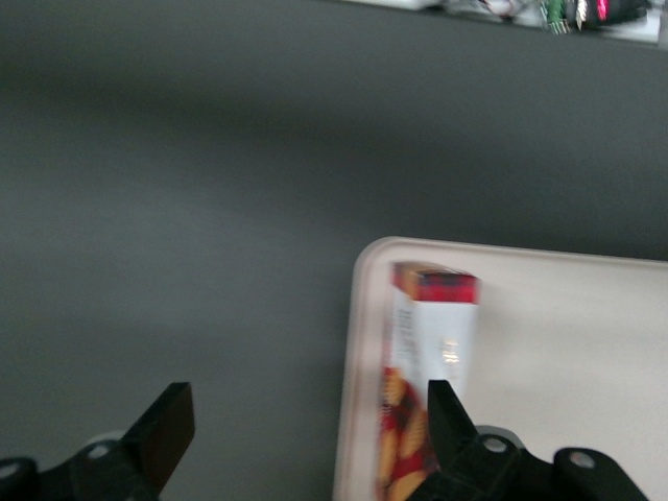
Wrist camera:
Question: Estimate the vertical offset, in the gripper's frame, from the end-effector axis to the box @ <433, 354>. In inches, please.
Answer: down: 1.2 inches

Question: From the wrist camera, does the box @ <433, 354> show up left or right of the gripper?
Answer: right

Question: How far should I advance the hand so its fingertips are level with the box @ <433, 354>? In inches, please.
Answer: 3.9 inches

